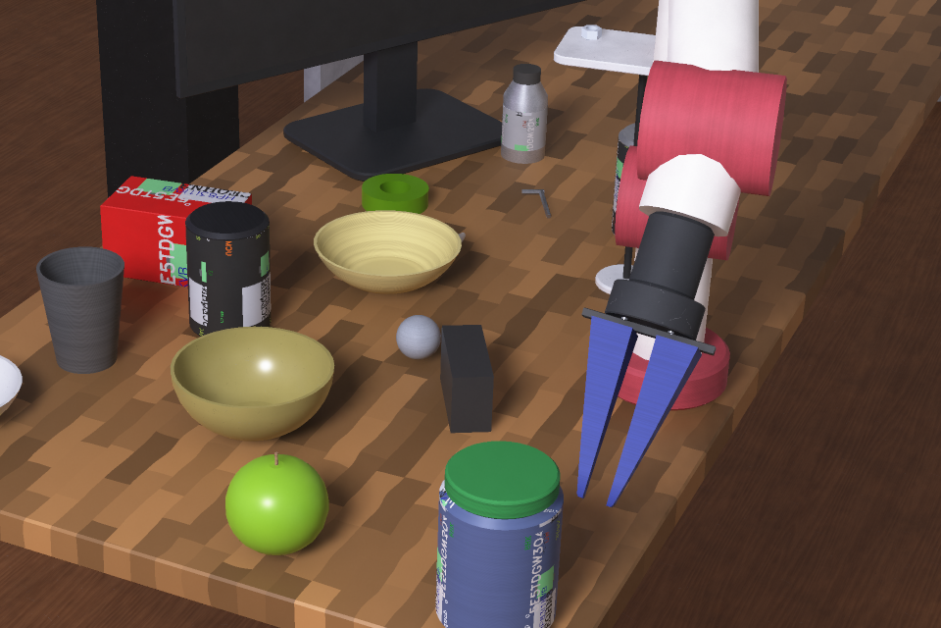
- What is the longest measurement of the can near (227, 267)? [meters] Tell me briefly.
- My estimate is 0.11 m.
- I need the width of the can near (227, 267). [meters] Tell me briefly.
- 0.07 m
- Measure the cup for me, longest side. [meters] Tell me briefly.
- About 0.11 m, I think.
- Planning a pinch grasp on the cup: how wide is it? [meters] Tell me briefly.
- Looks like 0.06 m.
- Tell me which of the cup and the roll of tape sits nearer to the lens. Tell me briefly.
- Should be the cup.
- I'd like the distance from the camera to the nut. [meters] Tell me briefly.
- It's 1.77 m away.
- If I'm looking through this camera, how far away is the can near (227, 267)? [meters] Tell me briefly.
- It's 1.70 m away.
